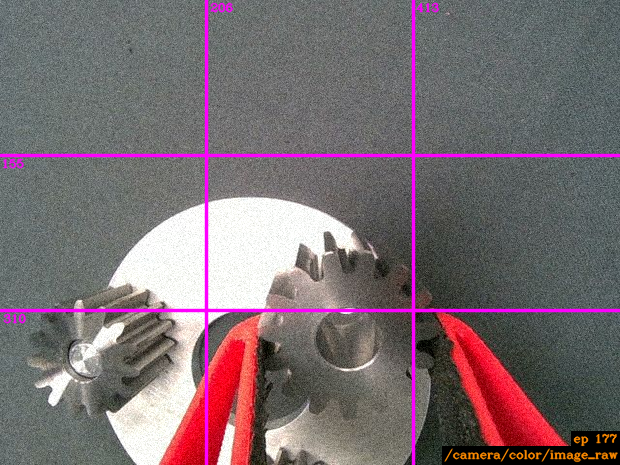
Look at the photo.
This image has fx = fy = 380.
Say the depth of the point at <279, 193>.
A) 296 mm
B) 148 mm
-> B
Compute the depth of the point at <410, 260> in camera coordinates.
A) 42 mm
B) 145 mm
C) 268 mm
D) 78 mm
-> B
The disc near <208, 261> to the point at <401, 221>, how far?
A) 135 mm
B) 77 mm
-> B
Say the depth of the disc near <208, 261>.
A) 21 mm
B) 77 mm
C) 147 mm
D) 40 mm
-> C
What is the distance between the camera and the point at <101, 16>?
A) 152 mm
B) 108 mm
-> A
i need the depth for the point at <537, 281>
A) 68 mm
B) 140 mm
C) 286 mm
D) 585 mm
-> B
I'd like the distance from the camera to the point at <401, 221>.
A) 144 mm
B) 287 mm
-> A
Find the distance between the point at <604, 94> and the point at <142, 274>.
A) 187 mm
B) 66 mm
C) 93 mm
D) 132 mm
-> A
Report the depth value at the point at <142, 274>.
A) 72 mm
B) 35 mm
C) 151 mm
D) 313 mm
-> C
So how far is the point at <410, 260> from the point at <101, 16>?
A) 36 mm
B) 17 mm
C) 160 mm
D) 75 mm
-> C
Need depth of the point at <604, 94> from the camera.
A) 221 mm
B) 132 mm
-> B
